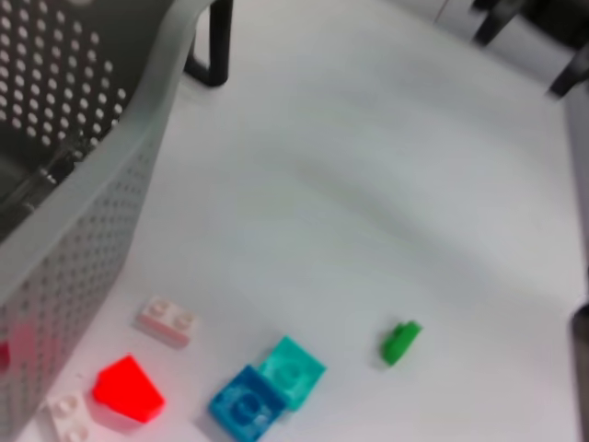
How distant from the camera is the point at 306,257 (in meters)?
0.40

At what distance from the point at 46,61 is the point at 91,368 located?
0.16 meters

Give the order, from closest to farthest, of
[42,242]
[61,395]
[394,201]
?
[42,242]
[61,395]
[394,201]

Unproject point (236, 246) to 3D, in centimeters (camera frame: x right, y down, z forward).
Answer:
(-3.5, 1.5, 38.1)

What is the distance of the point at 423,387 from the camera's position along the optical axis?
362 mm

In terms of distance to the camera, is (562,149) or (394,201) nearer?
(394,201)

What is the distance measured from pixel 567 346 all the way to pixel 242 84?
1.133ft

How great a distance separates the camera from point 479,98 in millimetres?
657

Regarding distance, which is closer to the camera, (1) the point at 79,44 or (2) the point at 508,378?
(1) the point at 79,44

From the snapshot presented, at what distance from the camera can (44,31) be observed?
0.952ft

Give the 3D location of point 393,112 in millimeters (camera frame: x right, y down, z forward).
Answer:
(106, -113, 569)

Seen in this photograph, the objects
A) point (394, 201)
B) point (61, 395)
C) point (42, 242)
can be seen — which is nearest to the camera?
point (42, 242)

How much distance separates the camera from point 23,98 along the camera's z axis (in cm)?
31.9

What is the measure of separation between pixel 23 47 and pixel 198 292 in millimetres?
167

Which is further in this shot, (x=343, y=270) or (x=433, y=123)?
(x=433, y=123)

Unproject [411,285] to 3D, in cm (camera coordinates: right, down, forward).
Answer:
(9.2, 4.6, 41.7)

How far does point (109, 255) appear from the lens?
10.24 inches

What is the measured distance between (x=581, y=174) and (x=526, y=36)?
0.25m

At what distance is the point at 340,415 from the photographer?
0.33 m

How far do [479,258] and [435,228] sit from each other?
43 mm

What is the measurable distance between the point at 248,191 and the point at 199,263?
0.268 feet

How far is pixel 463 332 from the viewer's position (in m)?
0.41

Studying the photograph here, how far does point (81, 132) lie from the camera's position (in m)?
0.32
